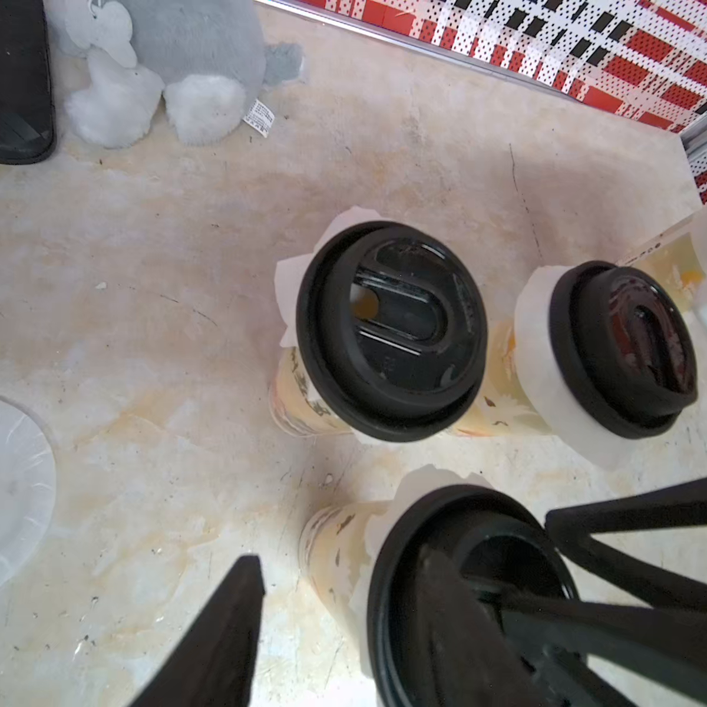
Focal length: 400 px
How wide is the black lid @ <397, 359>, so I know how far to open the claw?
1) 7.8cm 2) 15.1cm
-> 1
